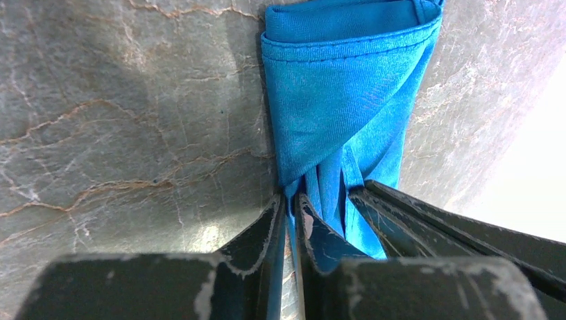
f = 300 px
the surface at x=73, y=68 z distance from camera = 2.9 in.
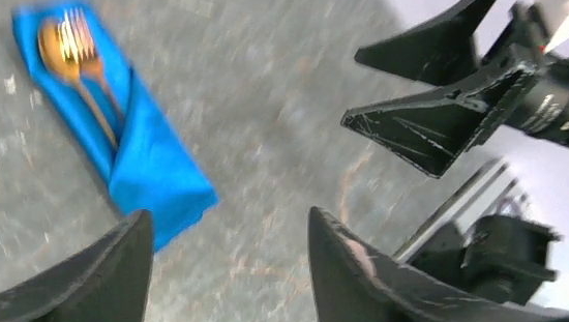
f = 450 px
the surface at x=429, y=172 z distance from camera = 13.3 in.
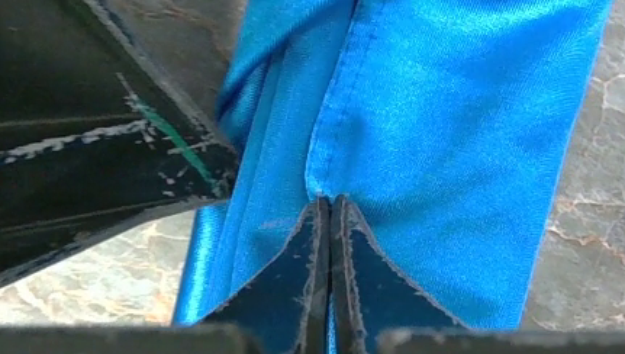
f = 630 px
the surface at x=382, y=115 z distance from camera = 6.1 in.
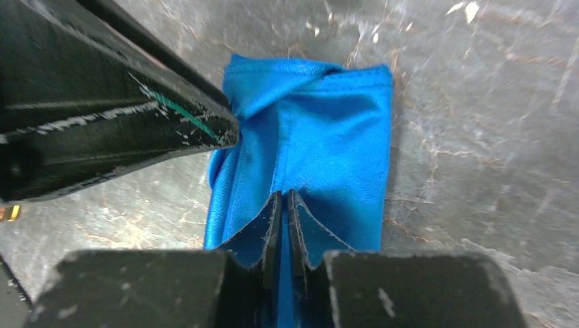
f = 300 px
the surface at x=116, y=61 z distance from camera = 3.4 in.
